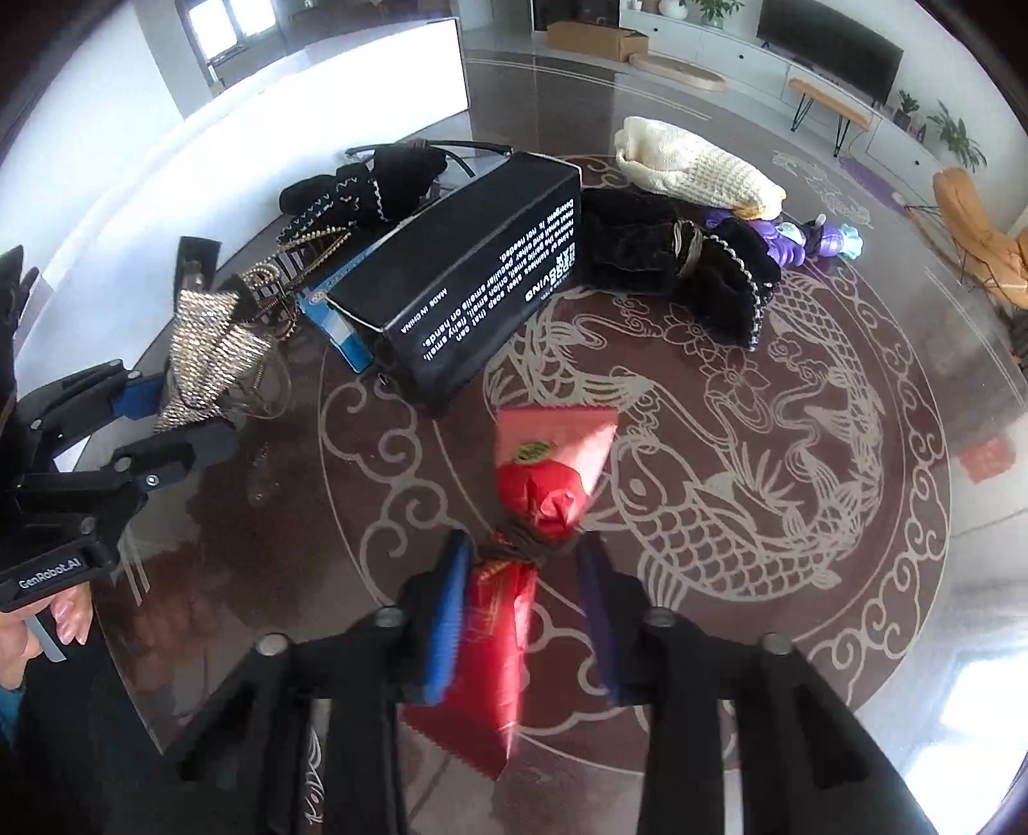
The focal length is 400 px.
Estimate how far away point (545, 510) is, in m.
0.112
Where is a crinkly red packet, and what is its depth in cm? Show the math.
Position in the image: (551, 450)
Edge pixels: (552, 539), (557, 407)
Size in the image = √((557 − 552)² + (539 − 407)²) = 132 px
Real size ≈ 4.0 cm
Depth = focal length × real size ÷ size in the image = 400 × 4.0 ÷ 132 = 12.1 cm
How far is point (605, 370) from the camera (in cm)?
15.2
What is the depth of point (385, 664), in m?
0.065
